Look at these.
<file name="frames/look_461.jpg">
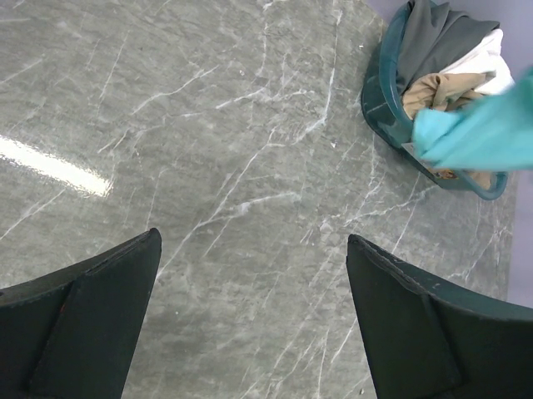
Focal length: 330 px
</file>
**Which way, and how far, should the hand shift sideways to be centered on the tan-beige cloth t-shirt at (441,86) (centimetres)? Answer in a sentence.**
I need to move sideways to line up with the tan-beige cloth t-shirt at (441,86), and the move is 25.5 cm right.

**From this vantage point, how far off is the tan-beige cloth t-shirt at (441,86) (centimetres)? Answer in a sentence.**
The camera depth at the tan-beige cloth t-shirt at (441,86) is 46.6 cm.

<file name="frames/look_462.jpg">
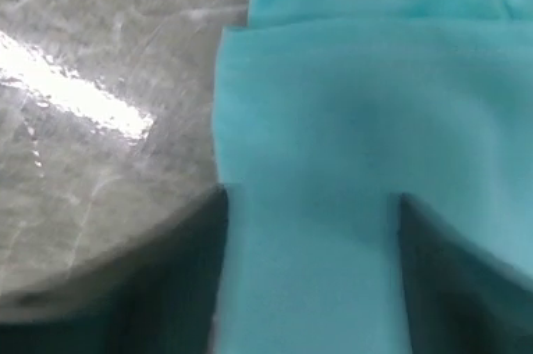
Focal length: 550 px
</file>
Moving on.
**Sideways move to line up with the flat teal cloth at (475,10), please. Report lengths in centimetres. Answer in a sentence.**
In the left-right direction, the flat teal cloth at (475,10) is displaced from the claw by 5.8 cm right.

